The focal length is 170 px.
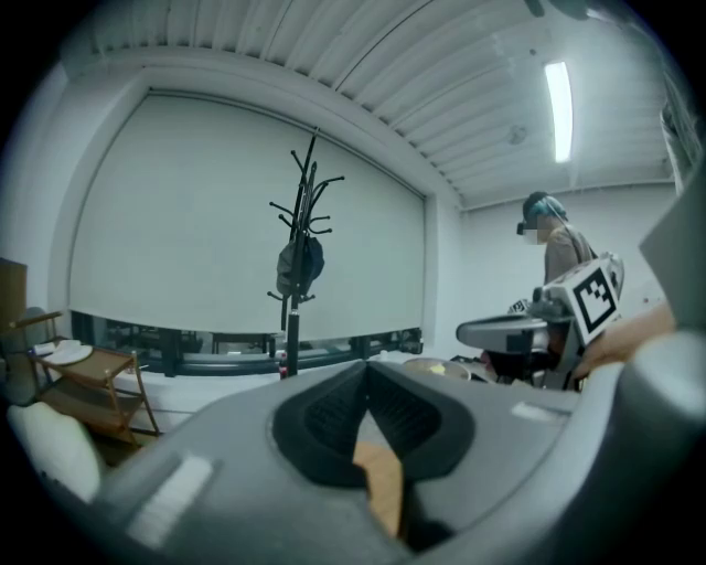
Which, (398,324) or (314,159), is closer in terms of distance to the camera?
(314,159)

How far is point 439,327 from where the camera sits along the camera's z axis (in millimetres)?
2118

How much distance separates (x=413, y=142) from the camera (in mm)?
1678

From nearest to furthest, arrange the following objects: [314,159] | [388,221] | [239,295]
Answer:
[239,295] < [314,159] < [388,221]

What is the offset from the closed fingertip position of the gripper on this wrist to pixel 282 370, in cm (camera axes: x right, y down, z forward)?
(-53.8, 56.7, 85.2)

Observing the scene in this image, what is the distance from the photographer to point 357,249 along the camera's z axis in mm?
1567

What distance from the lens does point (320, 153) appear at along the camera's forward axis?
134.0cm

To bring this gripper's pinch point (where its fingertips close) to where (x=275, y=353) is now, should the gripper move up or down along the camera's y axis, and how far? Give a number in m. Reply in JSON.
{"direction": "down", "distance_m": 0.668}

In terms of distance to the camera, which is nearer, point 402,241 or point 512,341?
point 512,341

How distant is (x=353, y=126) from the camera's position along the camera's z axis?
4.236ft

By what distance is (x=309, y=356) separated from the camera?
141.8 cm

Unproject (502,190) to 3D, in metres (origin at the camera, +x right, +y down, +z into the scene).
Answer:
(2.328, -1.450, 2.099)

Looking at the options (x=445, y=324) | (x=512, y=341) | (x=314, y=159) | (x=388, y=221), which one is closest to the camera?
(x=512, y=341)

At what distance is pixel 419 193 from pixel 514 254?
1.82 metres

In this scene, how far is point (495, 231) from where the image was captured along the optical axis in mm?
2342

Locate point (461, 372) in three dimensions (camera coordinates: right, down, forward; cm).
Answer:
(90.8, 87.7, 127.6)

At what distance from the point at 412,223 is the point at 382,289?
3.375 feet

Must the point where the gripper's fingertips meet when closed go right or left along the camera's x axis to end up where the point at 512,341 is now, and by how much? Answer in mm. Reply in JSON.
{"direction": "right", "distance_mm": 145}

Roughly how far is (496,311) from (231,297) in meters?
3.38

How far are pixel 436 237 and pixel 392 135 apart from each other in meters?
1.41

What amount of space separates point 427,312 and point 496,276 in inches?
56.44

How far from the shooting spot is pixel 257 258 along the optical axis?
3.435ft

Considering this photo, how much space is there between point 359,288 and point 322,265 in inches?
32.58

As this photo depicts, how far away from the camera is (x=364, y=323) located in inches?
62.24

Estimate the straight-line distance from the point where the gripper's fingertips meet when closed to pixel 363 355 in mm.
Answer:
1665

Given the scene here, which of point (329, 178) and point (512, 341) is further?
point (329, 178)

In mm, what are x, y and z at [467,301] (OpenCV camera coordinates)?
(1834, 434, 2634)
